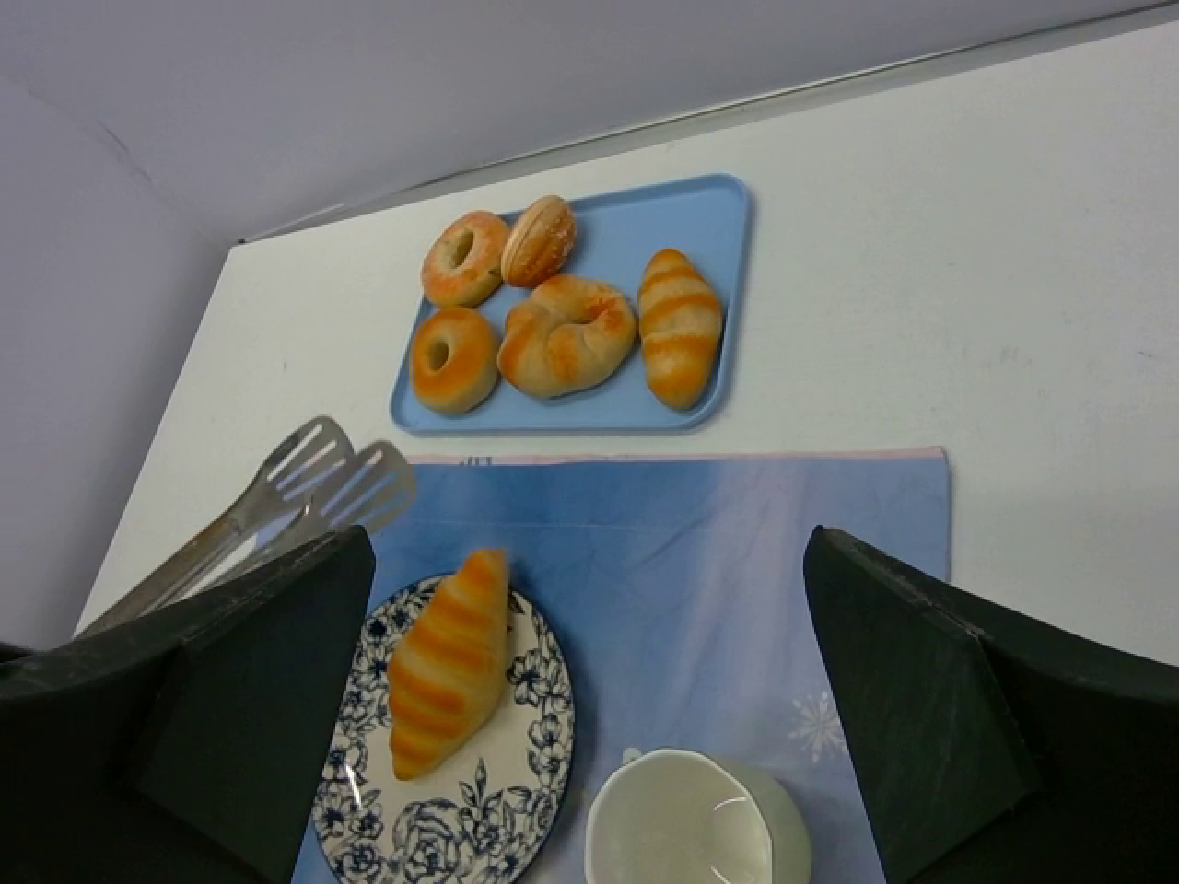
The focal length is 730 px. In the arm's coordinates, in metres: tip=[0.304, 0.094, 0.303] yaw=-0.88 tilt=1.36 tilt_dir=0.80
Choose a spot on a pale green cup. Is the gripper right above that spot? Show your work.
Pale green cup: at (689, 818)
Where the gripper would land: (843, 707)
Error right in the picture ≈ -0.075 m
Error up in the picture ≈ -0.053 m
Picture right, in the arm's axes = (cos(yaw), sin(yaw)) = (cos(-0.88), sin(-0.88)) = (0.637, -0.771)
Picture up, in the arm's axes = (-sin(yaw), cos(yaw)) = (0.771, 0.637)
Move = error right × picture right + error up × picture up = -0.075 × (0.637, -0.771) + (-0.053) × (0.771, 0.637) = (-0.089, 0.024) m
New position = tip + move = (0.304, 0.094) + (-0.089, 0.024) = (0.215, 0.118) m
Distance to move = √((-0.089)² + 0.024²) = 0.092 m
Lined up (within 0.02 m)? 0.092 ≥ 0.02, so no
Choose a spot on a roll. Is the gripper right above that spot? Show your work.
Roll: at (448, 671)
Where the gripper would land: (843, 707)
Error right in the picture ≈ -0.223 m
Error up in the picture ≈ 0.029 m
Picture right, in the arm's axes = (cos(yaw), sin(yaw)) = (cos(-0.88), sin(-0.88)) = (0.637, -0.771)
Picture up, in the arm's axes = (-sin(yaw), cos(yaw)) = (0.771, 0.637)
Move = error right × picture right + error up × picture up = -0.223 × (0.637, -0.771) + 0.029 × (0.771, 0.637) = (-0.120, 0.190) m
New position = tip + move = (0.304, 0.094) + (-0.120, 0.190) = (0.184, 0.284) m
Distance to move = √((-0.120)² + 0.190²) = 0.225 m
Lined up (within 0.02 m)? 0.225 ≥ 0.02, so no
